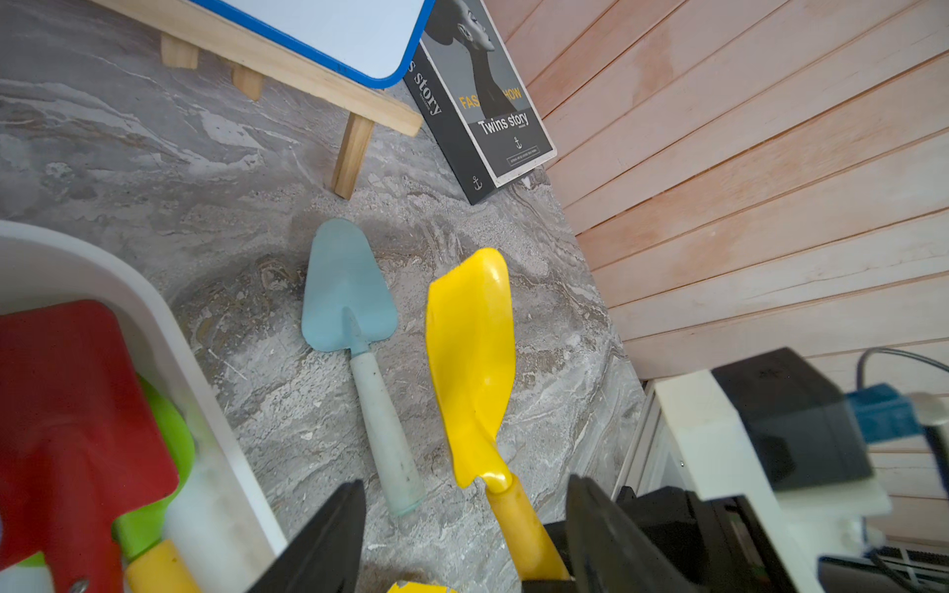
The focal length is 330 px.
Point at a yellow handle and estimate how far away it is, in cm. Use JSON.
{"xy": [535, 557], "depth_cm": 15.4}
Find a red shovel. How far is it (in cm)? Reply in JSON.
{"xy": [87, 466], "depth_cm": 14.4}
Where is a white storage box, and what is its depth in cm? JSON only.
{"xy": [222, 528], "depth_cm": 17.4}
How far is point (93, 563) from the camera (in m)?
0.137
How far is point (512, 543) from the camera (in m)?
0.154
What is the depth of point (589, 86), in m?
0.488
